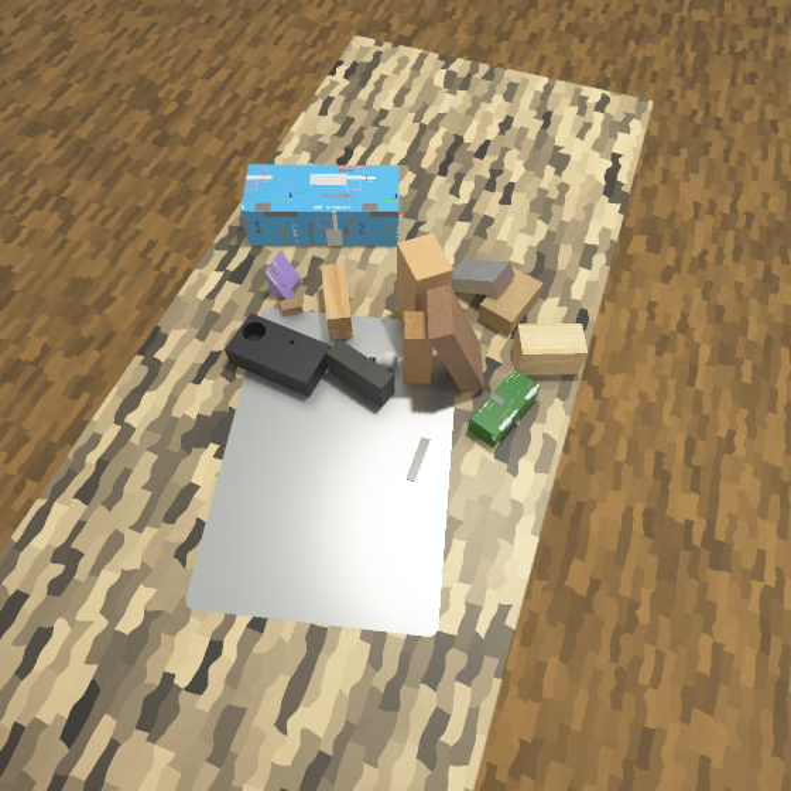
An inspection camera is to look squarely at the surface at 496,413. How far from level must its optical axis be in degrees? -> 90 degrees
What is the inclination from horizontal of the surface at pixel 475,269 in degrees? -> 31 degrees
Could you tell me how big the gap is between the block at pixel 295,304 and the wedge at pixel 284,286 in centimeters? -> 0.7 centimetres
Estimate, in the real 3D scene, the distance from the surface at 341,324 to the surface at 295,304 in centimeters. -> 9.7 centimetres
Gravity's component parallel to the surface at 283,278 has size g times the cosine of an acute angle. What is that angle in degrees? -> 28 degrees
